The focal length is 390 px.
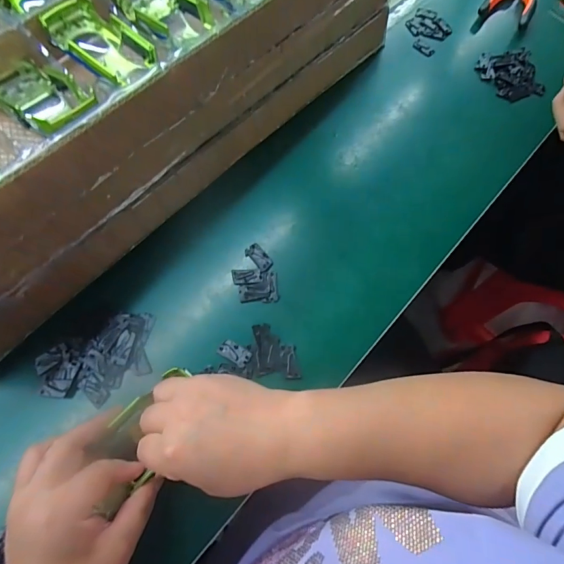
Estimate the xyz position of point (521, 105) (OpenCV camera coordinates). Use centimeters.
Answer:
(31.5, -23.3, 49.4)

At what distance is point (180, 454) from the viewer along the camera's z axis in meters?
0.271

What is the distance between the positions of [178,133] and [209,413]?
10.07 inches

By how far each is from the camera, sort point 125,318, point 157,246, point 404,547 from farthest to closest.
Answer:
point 157,246
point 125,318
point 404,547

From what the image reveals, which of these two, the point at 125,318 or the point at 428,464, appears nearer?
the point at 428,464

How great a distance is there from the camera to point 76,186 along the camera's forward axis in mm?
318

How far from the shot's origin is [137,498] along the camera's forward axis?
0.314m

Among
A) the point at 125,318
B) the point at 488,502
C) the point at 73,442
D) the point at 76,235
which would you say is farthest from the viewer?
the point at 125,318

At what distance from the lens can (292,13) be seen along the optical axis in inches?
15.43

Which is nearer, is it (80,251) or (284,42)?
(80,251)

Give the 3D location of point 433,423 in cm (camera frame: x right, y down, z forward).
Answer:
(10.7, 10.0, 27.6)

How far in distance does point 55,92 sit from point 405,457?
43.3 centimetres

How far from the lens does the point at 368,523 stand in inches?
9.28

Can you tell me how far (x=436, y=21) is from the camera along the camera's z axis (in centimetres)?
55.6

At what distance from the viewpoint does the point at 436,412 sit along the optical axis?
0.278 m

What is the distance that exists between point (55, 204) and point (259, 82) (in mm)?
239

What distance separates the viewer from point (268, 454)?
0.274 metres

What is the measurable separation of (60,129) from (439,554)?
1.207 feet

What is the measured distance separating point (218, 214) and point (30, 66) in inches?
9.10

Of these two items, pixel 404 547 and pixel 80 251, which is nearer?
pixel 404 547

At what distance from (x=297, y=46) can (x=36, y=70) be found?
0.868 feet

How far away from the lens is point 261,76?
0.409 metres

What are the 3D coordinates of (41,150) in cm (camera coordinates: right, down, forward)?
(-17.6, -9.6, 28.6)
